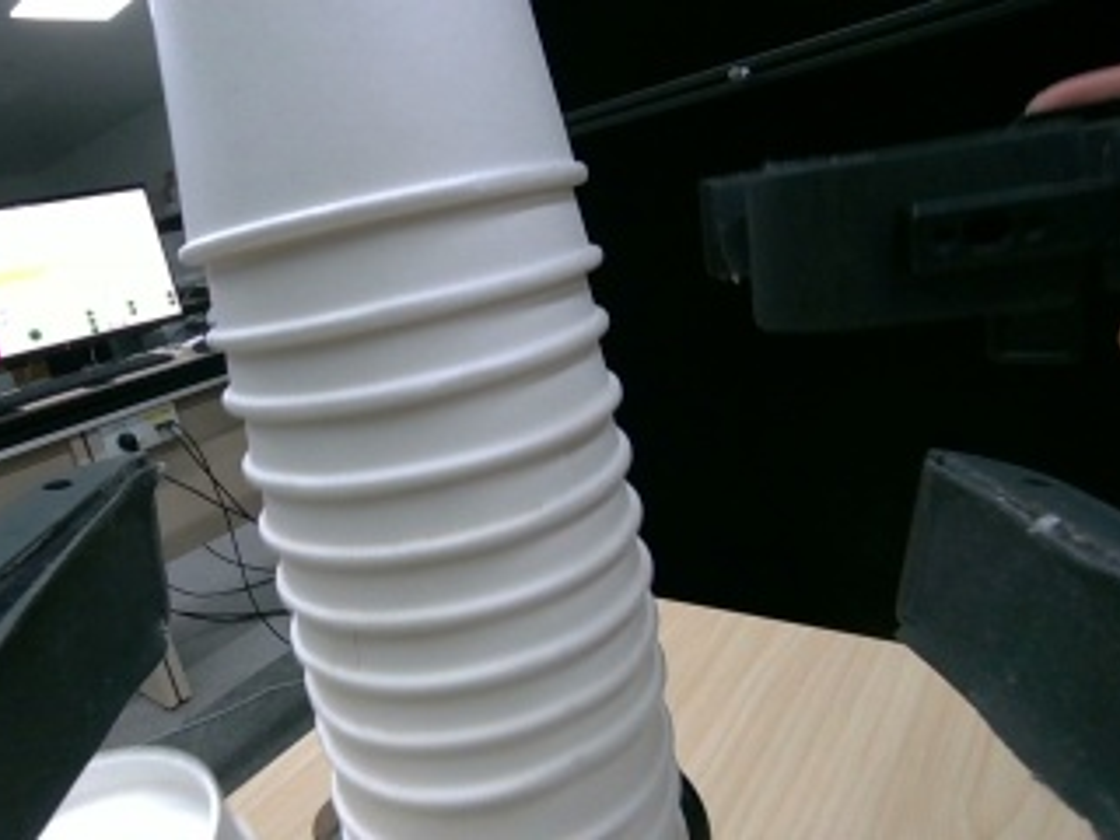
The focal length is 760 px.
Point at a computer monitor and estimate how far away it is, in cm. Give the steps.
Location: (33, 278)
Endpoints: (10, 206), (41, 350)
Size in the image = √((41 − 10)² + (350 − 206)²) = 147 px
Actual size ≈ 31.4 cm
Depth = focal length × actual size / size in the image = 760 × 31.4 / 147 = 162.3 cm
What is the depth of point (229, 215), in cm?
13.6
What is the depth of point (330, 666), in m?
0.158
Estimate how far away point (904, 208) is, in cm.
9.9
